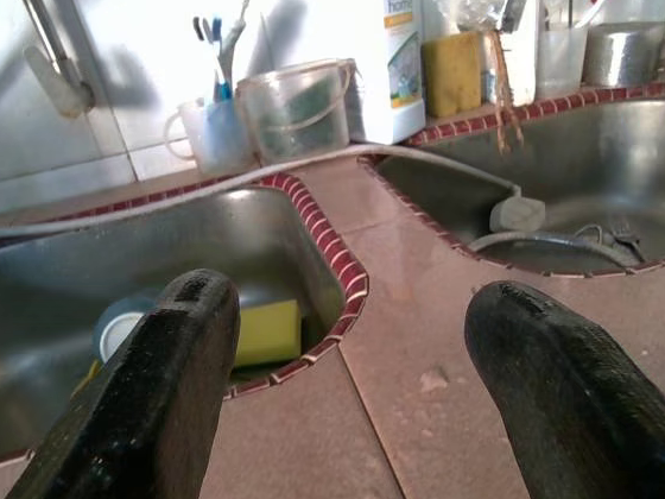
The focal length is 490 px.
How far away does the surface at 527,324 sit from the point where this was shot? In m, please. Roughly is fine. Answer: About 0.08 m
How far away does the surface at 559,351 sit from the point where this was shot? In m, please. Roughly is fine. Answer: About 0.07 m
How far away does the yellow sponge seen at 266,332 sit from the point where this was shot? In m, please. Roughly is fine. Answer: About 0.49 m
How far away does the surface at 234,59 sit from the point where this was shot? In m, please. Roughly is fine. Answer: About 0.56 m
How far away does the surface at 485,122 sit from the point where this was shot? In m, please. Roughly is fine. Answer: About 0.58 m
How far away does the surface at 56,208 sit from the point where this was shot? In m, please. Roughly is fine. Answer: About 0.53 m
